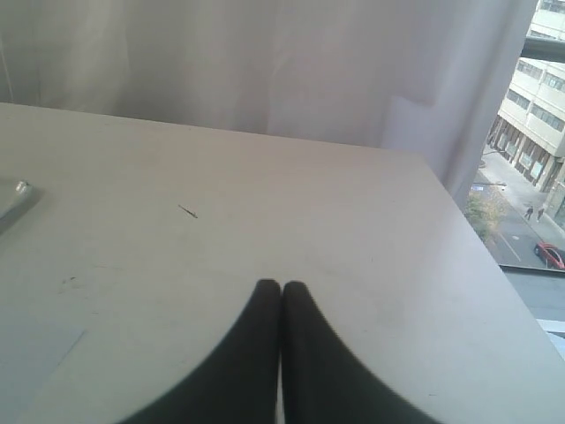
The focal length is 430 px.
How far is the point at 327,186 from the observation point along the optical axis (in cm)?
58.0

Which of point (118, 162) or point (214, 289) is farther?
point (118, 162)

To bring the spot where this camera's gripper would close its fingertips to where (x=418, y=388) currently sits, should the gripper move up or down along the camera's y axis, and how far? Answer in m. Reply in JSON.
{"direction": "down", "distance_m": 0.108}

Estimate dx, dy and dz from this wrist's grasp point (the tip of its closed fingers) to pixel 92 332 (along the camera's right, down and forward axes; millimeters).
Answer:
(-141, 72, 209)

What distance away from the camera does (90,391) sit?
28.8cm

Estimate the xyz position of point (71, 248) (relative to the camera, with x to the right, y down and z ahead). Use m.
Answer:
(-0.196, 0.051, 0.411)

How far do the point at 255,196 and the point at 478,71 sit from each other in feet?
1.533

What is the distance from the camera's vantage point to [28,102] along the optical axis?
2.522 feet

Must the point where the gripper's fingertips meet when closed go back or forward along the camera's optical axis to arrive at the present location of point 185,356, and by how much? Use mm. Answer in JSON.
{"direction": "forward", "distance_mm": 196}

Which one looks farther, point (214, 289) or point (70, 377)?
point (214, 289)

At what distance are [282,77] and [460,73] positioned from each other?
0.985 ft

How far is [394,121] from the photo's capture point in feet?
2.567

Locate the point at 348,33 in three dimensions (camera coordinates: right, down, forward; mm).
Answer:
(108, -260, 708)

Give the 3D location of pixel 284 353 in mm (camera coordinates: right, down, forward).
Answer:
(1, 34, 93)

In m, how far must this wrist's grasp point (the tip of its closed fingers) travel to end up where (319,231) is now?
0.365

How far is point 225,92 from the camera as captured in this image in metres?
0.753

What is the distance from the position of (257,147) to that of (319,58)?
0.629 ft

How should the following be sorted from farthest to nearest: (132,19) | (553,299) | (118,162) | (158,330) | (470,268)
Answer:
(553,299), (132,19), (118,162), (470,268), (158,330)

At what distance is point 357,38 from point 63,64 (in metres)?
0.490

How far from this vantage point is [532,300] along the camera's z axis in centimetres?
154.5

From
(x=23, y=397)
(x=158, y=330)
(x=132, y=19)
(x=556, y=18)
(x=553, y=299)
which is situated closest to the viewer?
(x=23, y=397)

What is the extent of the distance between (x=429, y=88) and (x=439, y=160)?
0.140m

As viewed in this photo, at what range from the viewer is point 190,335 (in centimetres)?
33.7

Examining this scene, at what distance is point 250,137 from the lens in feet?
2.287

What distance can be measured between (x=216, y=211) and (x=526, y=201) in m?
2.087

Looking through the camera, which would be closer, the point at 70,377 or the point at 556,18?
the point at 70,377

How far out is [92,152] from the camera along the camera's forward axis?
0.590 m
